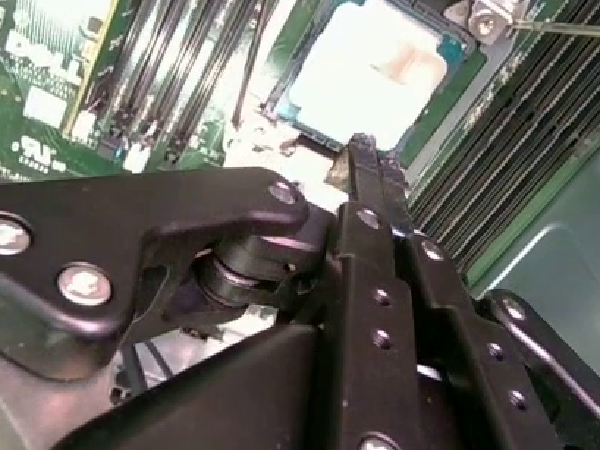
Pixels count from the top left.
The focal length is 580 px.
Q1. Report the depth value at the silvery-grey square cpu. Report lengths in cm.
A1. It's about 19.3 centimeters away.

